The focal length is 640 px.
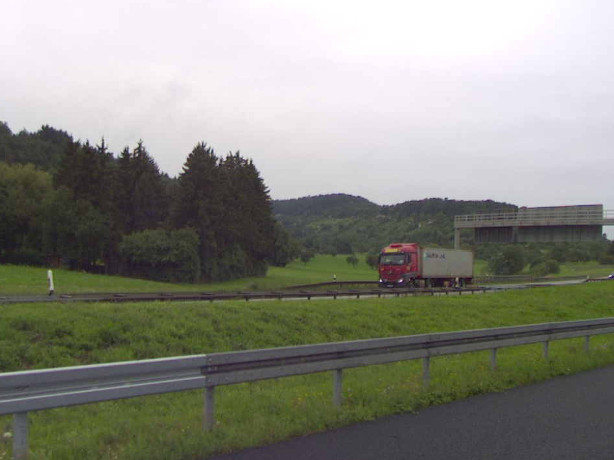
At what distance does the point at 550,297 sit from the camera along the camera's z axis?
27.7 metres

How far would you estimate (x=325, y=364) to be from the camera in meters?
7.26

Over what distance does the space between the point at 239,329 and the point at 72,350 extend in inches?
145

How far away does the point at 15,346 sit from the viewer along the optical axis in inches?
322

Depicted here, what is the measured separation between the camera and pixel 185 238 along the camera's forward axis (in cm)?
7203

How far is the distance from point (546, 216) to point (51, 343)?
81814mm

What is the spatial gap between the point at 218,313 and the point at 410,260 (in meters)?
44.7

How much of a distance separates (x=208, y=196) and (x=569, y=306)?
56.0 metres

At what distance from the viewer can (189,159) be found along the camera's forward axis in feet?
252

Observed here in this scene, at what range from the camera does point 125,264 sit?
244ft

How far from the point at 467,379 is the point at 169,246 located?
65198 millimetres

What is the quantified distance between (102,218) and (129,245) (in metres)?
4.64

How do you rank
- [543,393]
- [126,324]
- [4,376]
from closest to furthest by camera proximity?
[4,376], [543,393], [126,324]

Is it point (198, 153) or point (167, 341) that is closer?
point (167, 341)

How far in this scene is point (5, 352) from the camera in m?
7.92

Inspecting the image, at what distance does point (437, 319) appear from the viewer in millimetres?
16771

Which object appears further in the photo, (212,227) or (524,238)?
(524,238)

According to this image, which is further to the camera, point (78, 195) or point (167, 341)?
point (78, 195)

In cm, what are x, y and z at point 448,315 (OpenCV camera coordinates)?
(367, 222, 1818)

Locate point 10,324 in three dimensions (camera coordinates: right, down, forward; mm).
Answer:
(-4336, 1312, 8792)

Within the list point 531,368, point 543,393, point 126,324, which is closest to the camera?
point 543,393

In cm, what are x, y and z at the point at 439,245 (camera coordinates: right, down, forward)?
(1155, 150, 6113)

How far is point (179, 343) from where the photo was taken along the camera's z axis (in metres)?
10.3
